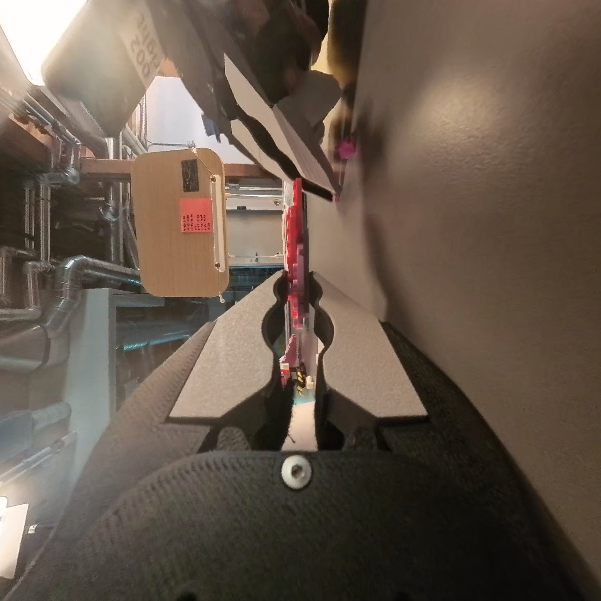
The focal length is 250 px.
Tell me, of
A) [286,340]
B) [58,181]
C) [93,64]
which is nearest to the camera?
[93,64]

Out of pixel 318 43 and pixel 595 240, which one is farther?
pixel 318 43

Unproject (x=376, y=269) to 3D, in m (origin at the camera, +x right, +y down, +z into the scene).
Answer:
(0.038, -0.015, 0.127)

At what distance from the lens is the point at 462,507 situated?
46 mm

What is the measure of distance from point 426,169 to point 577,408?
0.076 m

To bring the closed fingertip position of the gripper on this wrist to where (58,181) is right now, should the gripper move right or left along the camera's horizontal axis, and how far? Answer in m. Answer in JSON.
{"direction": "left", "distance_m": 2.375}

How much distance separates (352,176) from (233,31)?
0.100m

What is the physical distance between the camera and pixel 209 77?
0.553 feet

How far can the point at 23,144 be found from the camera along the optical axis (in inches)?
92.06

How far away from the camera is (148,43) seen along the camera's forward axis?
16.9cm

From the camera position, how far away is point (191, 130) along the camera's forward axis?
15.609 ft

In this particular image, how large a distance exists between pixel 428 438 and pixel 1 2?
1.093 metres

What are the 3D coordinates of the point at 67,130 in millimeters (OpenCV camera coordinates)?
(-2236, -1626, 2419)

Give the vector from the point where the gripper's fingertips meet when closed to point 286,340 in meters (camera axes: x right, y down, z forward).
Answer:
(-0.038, 0.123, 0.524)

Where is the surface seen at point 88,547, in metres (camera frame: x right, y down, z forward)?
(-0.035, 0.041, 0.042)

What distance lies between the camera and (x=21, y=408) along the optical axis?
8.006ft

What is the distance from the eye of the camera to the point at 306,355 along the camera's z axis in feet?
1.187

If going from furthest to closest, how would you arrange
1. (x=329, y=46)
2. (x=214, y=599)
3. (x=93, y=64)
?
(x=329, y=46) → (x=93, y=64) → (x=214, y=599)

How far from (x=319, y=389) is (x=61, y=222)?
13.596 ft

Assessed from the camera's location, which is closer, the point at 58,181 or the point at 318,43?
the point at 318,43

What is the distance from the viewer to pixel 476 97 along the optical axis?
0.065 metres

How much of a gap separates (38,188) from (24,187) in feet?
0.407

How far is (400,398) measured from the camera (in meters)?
0.069

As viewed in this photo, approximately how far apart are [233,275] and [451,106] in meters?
4.895

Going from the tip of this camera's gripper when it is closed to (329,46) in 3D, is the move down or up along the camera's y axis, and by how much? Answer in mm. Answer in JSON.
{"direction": "up", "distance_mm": 190}

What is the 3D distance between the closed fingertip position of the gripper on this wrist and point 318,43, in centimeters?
15.9

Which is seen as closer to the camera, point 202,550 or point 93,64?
point 202,550
